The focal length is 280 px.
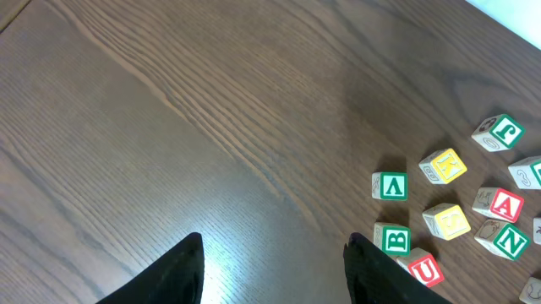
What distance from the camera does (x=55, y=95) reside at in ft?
1.220

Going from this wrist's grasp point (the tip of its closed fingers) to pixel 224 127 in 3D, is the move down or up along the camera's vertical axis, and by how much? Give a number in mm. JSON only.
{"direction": "up", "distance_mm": 65}

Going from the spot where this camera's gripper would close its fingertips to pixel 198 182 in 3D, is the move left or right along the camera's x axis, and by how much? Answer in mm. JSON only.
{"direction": "left", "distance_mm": 93}

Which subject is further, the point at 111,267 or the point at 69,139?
the point at 69,139

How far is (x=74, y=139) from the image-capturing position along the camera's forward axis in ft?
1.191

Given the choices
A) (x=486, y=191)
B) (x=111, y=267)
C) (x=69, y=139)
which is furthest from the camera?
(x=69, y=139)

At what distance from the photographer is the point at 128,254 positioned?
342 millimetres

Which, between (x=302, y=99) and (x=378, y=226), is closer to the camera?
(x=378, y=226)

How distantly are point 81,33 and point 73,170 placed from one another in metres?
0.192

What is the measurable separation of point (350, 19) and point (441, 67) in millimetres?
132

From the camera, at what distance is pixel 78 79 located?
0.373 m

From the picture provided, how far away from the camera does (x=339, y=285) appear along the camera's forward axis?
32.4 centimetres

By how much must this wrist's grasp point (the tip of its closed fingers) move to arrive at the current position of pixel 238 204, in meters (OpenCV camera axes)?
(-0.041, 0.031, 0.246)

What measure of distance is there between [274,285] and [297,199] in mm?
106

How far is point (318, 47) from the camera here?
14.13 inches

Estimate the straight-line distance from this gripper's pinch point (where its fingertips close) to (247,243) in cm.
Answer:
25.4

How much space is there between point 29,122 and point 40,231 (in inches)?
5.81

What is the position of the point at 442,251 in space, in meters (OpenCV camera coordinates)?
(0.201, 0.117, 0.322)

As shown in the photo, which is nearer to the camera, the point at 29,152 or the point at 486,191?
the point at 486,191

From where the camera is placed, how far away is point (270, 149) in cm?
34.7

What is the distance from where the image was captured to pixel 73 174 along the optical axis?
35.8cm

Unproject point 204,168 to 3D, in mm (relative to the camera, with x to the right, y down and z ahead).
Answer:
(-86, 20, 349)

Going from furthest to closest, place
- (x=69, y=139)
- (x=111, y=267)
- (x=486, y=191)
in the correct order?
(x=69, y=139) → (x=111, y=267) → (x=486, y=191)

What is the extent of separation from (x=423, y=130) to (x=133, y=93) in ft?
1.237

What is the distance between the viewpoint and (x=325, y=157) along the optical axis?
1.122 feet

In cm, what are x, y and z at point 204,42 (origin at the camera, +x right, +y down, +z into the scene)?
(-9.2, -14.8, 36.9)

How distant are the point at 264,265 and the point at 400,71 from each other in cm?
29.7
